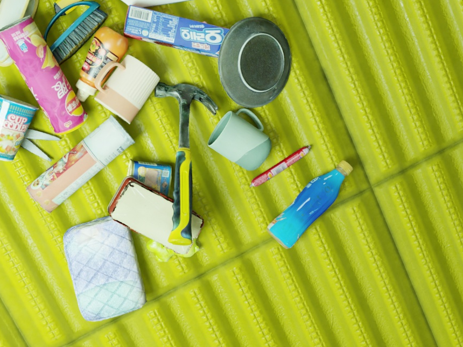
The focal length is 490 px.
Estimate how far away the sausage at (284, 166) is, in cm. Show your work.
Opposite edges: (250, 186), (311, 146)
Actual size: about 15.4 cm
Apparent size = sqrt((311 - 250)^2 + (186 - 146)^2) = 73 px
Depth = focal length * actual size / apparent size = 490 * 15.4 / 73 = 103.4 cm
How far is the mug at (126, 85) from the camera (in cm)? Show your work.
Opposite edges: (140, 60), (106, 108)
Actual size: about 11.0 cm
Apparent size = sqrt((140 - 106)^2 + (108 - 60)^2) = 59 px
Depth = focal length * actual size / apparent size = 490 * 11.0 / 59 = 91.4 cm
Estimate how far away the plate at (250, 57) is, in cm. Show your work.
Opposite edges: (253, 17), (253, 108)
Actual size: about 17.9 cm
Apparent size = 108 - 17 = 91 px
Depth = focal length * actual size / apparent size = 490 * 17.9 / 91 = 96.4 cm
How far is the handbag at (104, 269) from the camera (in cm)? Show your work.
Opposite edges: (92, 221), (116, 317)
Actual size: about 19.6 cm
Apparent size = sqrt((116 - 92)^2 + (317 - 221)^2) = 99 px
Depth = focal length * actual size / apparent size = 490 * 19.6 / 99 = 97.0 cm
